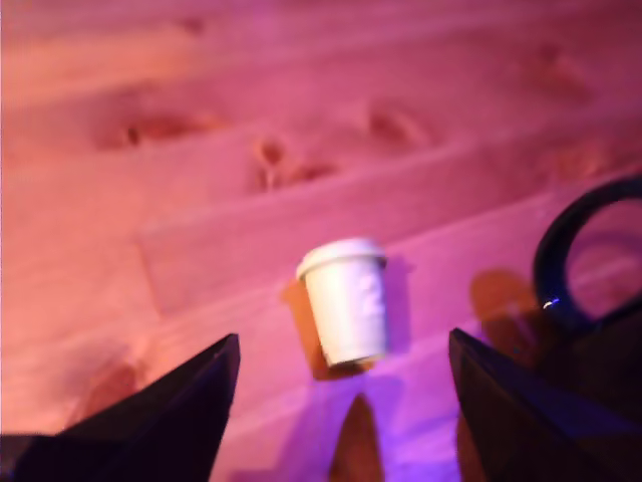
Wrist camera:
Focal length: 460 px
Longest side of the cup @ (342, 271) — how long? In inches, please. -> approx. 1.7 in
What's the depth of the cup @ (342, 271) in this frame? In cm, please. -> approx. 16.3 cm
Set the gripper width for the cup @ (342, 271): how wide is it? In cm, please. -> approx. 2.7 cm
